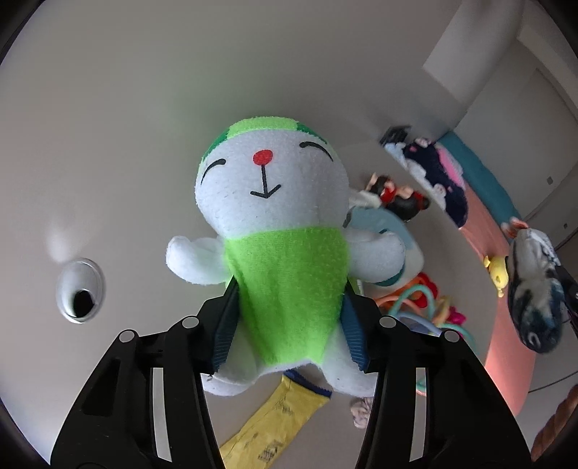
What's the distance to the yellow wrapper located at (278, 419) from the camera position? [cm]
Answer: That's 13.0 centimetres.
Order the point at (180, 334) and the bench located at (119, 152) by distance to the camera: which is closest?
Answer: It's the point at (180, 334).
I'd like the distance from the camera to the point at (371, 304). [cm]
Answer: Depth: 9.2 centimetres.
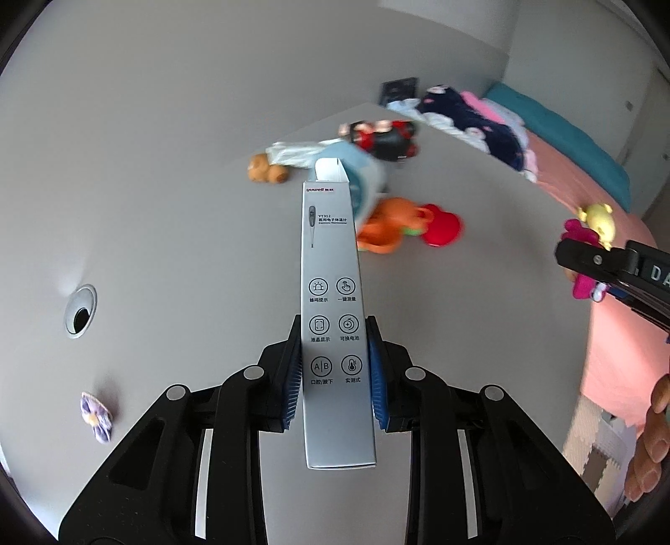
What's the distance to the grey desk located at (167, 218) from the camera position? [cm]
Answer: That's 25.0 centimetres.
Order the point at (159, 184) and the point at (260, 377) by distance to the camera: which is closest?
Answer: It's the point at (260, 377).
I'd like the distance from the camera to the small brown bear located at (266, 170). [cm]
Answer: Depth: 26.3 centimetres.
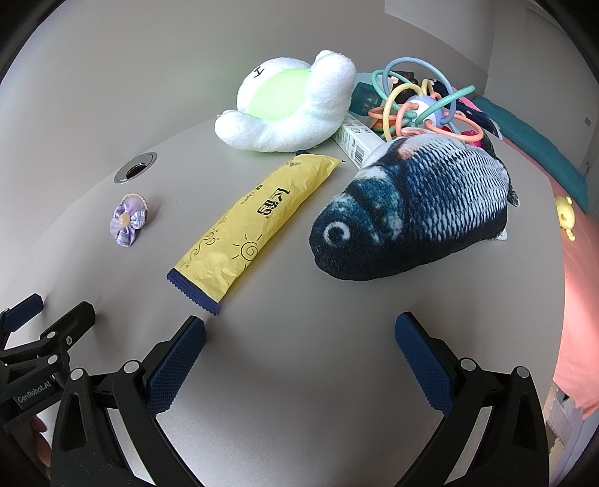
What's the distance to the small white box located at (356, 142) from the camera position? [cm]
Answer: That's 18.7 centimetres.
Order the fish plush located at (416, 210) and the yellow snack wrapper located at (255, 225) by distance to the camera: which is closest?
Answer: It's the fish plush.
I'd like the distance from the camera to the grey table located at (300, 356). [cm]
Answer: Depth: 10.9 centimetres.
